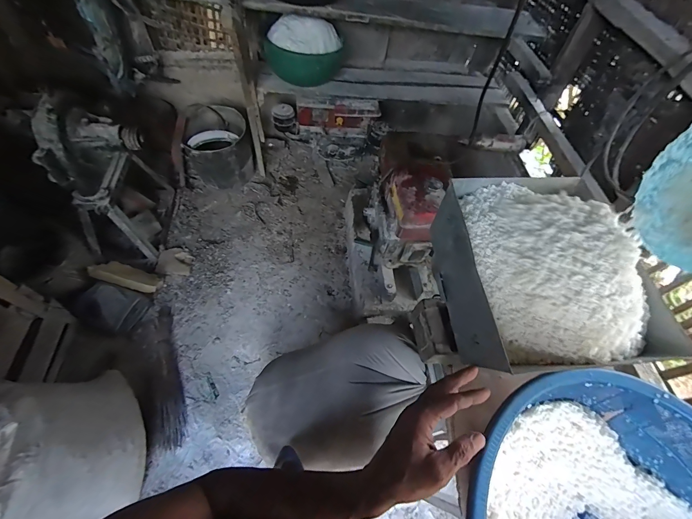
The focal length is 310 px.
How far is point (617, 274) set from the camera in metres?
0.341

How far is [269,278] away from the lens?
162.8 centimetres

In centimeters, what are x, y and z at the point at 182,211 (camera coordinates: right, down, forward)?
(-94.2, -27.3, 178.9)

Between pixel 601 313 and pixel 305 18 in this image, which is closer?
pixel 601 313

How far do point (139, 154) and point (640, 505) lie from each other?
1.944 m

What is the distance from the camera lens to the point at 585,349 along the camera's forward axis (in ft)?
1.123

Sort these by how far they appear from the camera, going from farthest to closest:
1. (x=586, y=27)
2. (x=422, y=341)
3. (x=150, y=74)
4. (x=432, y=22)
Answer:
(x=150, y=74), (x=432, y=22), (x=586, y=27), (x=422, y=341)

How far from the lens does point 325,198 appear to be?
1.993 meters

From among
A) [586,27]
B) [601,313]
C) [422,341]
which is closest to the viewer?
[601,313]

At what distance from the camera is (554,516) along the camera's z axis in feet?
1.475

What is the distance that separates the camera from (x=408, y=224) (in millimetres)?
1074

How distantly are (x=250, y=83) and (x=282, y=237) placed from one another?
2.536 ft

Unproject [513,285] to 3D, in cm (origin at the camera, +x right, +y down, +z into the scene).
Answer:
(20.5, 3.2, 38.1)

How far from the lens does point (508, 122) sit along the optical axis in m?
1.648

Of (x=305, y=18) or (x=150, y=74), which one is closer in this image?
(x=305, y=18)

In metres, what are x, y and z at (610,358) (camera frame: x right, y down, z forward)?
(0.293, 0.109, 0.345)

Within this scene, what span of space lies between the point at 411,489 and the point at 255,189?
186.5cm

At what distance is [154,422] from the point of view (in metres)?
1.228

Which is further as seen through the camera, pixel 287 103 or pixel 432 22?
pixel 287 103

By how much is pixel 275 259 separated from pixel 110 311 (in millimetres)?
764

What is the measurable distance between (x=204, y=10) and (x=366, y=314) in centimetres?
169.8

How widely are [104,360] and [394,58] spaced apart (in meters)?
2.202

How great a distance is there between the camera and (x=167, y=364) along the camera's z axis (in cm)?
137.6
